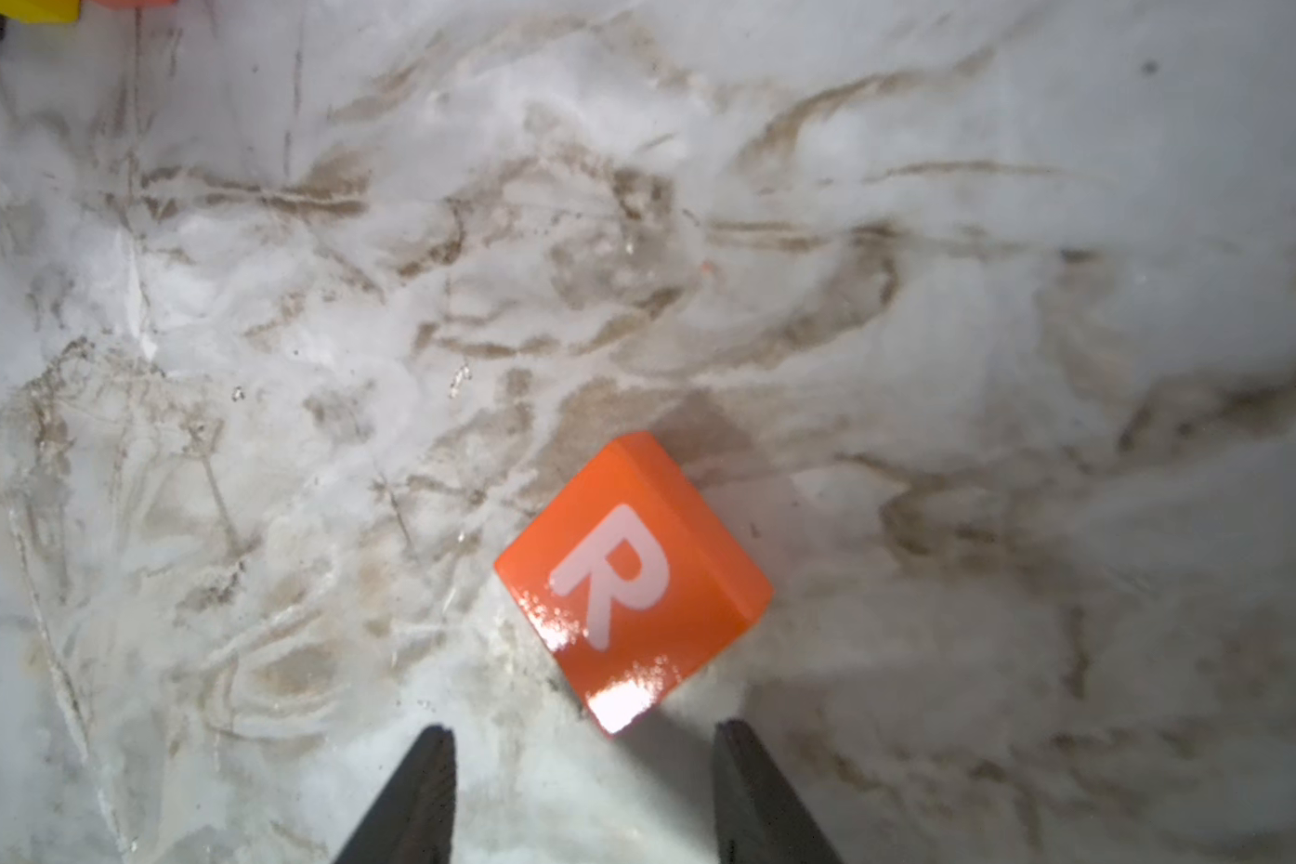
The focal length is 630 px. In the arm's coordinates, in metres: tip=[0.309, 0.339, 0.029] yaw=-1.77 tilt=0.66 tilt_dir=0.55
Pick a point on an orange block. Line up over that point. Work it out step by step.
Orange block: at (639, 589)
Where the gripper would land: (624, 722)
Offset right in the image ~ 0.010 m
Offset up in the image ~ 0.026 m
Image right, in the arm's axes = (cos(yaw), sin(yaw)) = (cos(-1.77), sin(-1.77)) = (-0.198, -0.980)
Image up, in the arm's axes = (-sin(yaw), cos(yaw)) = (0.980, -0.198)
Move = offset right * image right + offset up * image up = 0.010 * (-0.198, -0.980) + 0.026 * (0.980, -0.198) = (0.024, -0.015) m
Goal = tip + move = (0.309, 0.339) + (0.024, -0.015) = (0.333, 0.324) m
Distance to move = sqrt(0.024**2 + (-0.015)**2) = 0.028 m
Lined up already (within 0.02 m)? 0.028 >= 0.02, so no
